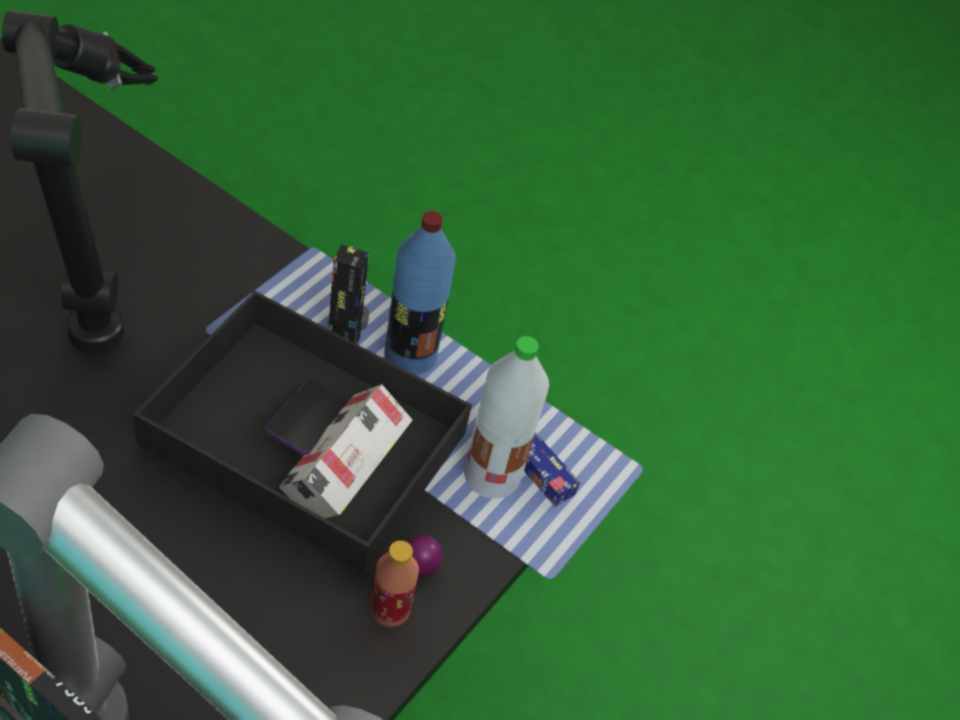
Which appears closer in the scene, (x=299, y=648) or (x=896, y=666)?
(x=299, y=648)

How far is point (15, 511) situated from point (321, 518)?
0.665 metres

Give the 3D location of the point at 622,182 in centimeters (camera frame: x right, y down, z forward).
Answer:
(40.7, -50.7, 347.0)

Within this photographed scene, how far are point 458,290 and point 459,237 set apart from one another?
0.192 meters

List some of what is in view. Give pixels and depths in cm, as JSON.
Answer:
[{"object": "phone", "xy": [305, 417], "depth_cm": 182.1}]

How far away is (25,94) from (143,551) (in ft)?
2.579

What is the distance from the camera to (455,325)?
3.032 metres

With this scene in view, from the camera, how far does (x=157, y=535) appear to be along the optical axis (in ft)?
5.656

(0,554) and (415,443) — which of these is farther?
(415,443)

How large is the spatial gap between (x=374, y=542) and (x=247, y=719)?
59.0 centimetres

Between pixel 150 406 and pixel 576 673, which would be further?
pixel 576 673

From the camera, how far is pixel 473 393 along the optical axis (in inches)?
77.48

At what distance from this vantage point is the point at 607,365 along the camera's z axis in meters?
3.021

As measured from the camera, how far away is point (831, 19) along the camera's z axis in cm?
417.2

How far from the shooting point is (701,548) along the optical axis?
2716 mm

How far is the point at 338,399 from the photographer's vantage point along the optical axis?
188.5cm

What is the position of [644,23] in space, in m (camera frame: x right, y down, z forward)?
(0.540, -1.105, 3.993)

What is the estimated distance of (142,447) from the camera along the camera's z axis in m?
1.811
